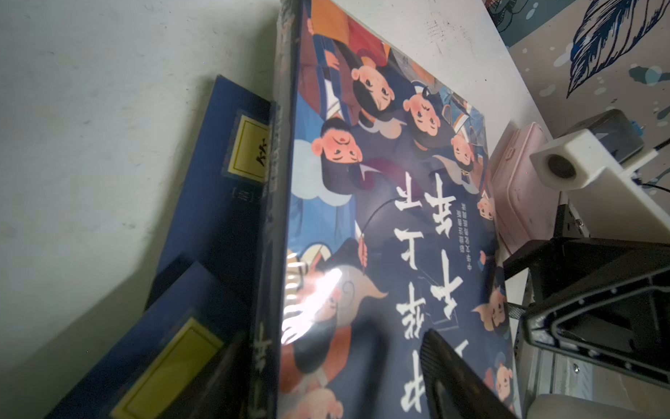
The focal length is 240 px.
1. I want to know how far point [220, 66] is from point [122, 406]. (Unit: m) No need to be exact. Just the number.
0.15
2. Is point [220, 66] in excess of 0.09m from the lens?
Yep.
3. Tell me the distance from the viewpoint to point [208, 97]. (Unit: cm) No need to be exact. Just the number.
13
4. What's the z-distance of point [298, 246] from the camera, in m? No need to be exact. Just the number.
0.09
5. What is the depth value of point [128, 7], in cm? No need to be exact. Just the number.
12
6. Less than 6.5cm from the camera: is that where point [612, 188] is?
Nope.
